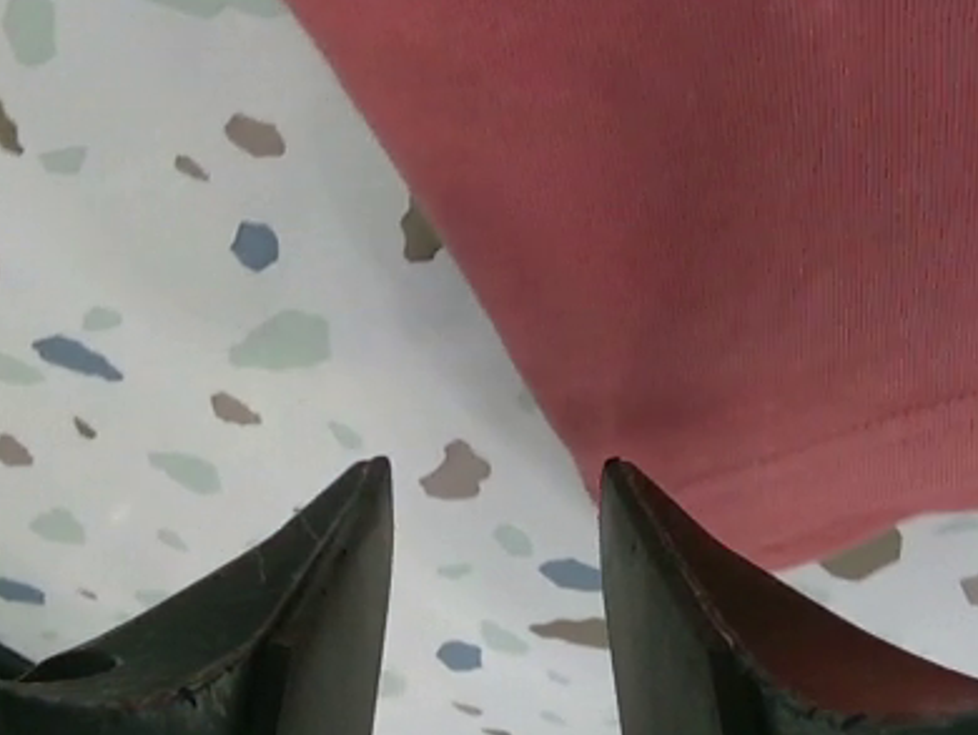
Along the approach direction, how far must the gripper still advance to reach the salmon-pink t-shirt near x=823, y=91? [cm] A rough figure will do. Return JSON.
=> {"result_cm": 2}
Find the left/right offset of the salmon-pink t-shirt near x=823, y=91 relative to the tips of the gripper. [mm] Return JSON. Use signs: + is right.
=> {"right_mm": 41}
